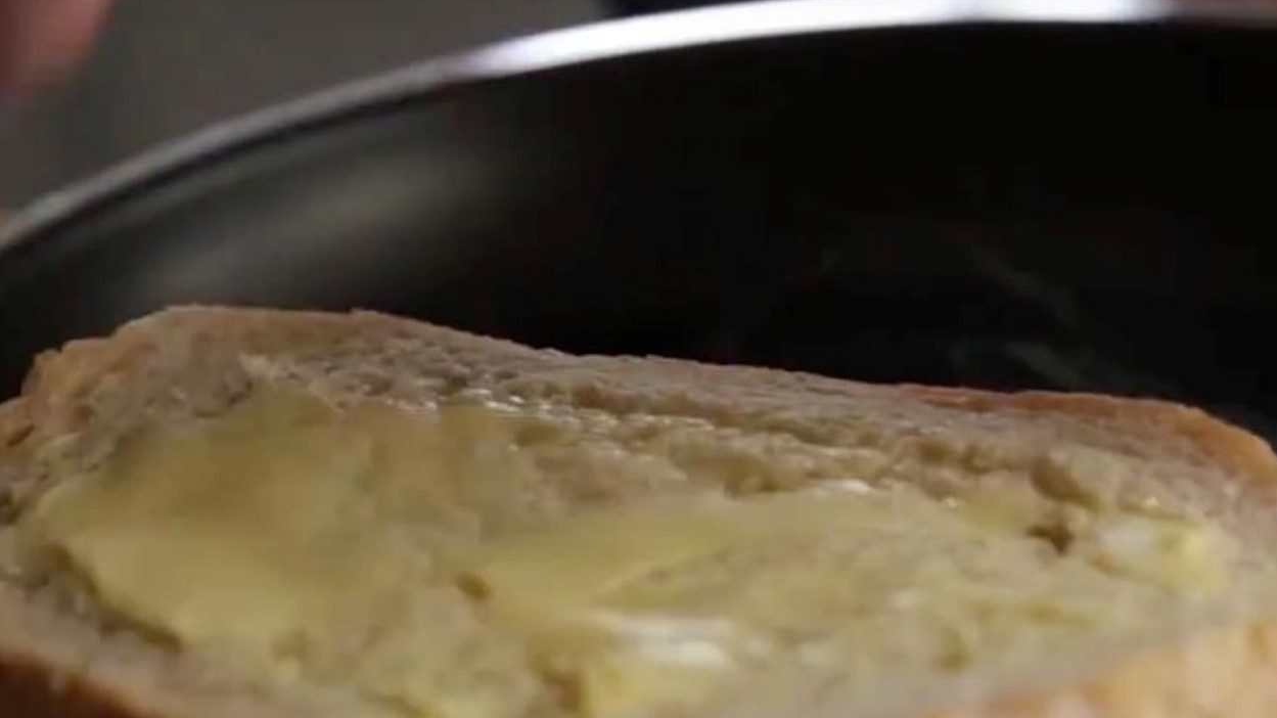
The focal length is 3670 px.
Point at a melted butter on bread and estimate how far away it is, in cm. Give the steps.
Location: (579, 563)
Opposite edges: (17, 528), (1218, 589)
Span in the image = √((1218 − 17)² + (589 − 528)²) = 1203 px
Actual span ≈ 10.6 cm
Distance from the camera = focal length × actual span / span in the image = 3670 × 10.6 / 1203 = 32.3 cm
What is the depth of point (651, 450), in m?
0.349
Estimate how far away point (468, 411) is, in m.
0.355
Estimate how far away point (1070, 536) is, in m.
0.330
